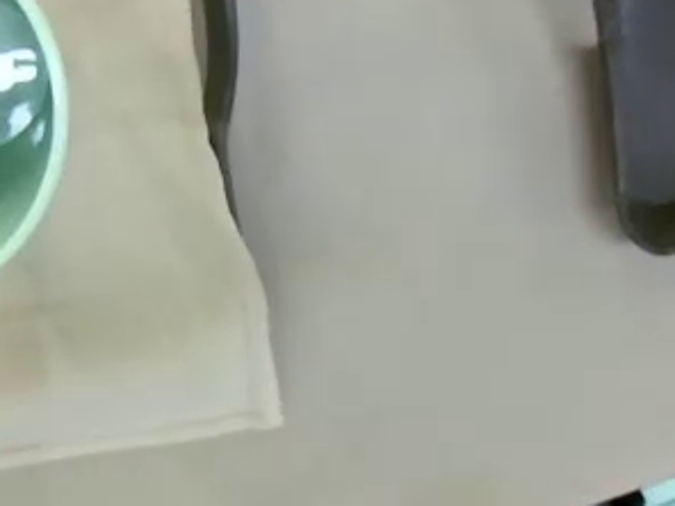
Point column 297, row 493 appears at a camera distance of four hundred nineteen millimetres.
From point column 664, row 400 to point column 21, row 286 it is three hundred ninety-nine millimetres.
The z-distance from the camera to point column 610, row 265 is four hundred fifty-three millimetres.
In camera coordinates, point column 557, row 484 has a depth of four hundred ninety-one millimetres.
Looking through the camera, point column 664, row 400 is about five hundred seven millimetres away.
